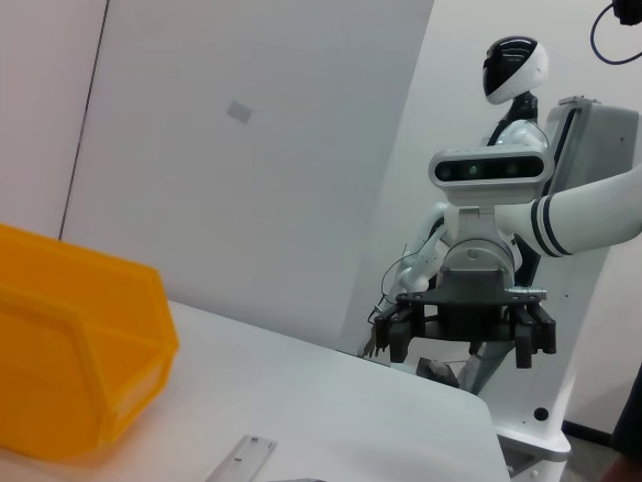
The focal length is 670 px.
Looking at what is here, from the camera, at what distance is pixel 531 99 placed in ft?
6.749

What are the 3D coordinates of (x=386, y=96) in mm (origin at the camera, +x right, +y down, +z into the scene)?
(81, -180, 833)

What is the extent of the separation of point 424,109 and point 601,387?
1384mm

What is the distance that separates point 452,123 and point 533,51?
581 millimetres

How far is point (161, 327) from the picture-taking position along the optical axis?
22.05 inches

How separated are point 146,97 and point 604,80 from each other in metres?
2.109

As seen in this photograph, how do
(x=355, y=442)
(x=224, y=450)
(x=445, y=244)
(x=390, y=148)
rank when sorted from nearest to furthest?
(x=224, y=450) < (x=355, y=442) < (x=390, y=148) < (x=445, y=244)

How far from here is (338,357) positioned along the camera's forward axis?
2.706ft

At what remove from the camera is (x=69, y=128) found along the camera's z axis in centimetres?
85.5

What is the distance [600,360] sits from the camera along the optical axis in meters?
2.820

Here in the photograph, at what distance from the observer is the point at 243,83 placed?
2.797ft

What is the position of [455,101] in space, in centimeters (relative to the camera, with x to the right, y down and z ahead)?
(51.0, -52.8, 255.0)

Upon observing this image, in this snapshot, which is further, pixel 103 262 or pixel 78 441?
pixel 103 262

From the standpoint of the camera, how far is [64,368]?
438 millimetres

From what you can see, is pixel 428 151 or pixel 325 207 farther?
pixel 428 151

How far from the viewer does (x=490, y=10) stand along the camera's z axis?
2501 millimetres

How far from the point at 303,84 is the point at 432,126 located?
180.4cm

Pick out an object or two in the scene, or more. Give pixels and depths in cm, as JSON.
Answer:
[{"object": "pale grey wall", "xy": [268, 135], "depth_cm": 85.8}]
